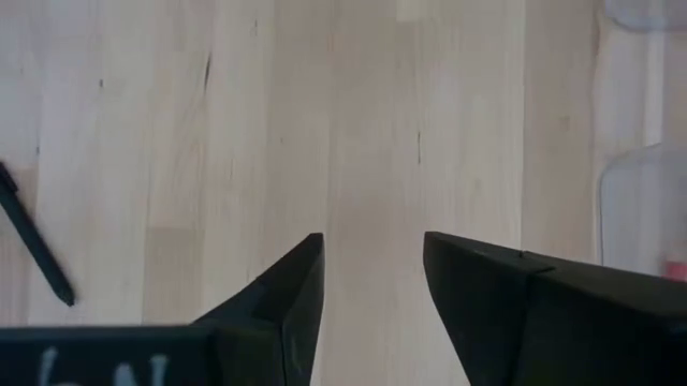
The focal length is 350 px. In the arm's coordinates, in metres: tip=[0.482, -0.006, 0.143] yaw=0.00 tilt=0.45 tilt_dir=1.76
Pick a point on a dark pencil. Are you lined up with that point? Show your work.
Dark pencil: at (11, 203)
Where the gripper would land: (376, 233)
Gap right in the picture ≈ -0.289 m
Gap up in the picture ≈ 0.022 m
Picture right, in the arm's axes = (cos(yaw), sin(yaw)) = (cos(0.00), sin(0.00)) = (1.000, 0.000)
Picture up, in the arm's axes = (-sin(yaw), cos(yaw)) = (0.000, 1.000)
Move = gap right × picture right + gap up × picture up = -0.289 × (1.000, 0.000) + 0.022 × (0.000, 1.000) = (-0.289, 0.022) m
New position = tip + move = (0.482, -0.006) + (-0.289, 0.022) = (0.193, 0.016) m
Distance to move = √((-0.289)² + 0.022²) = 0.290 m
Lined up (within 0.02 m)? 0.290 ≥ 0.02, so no
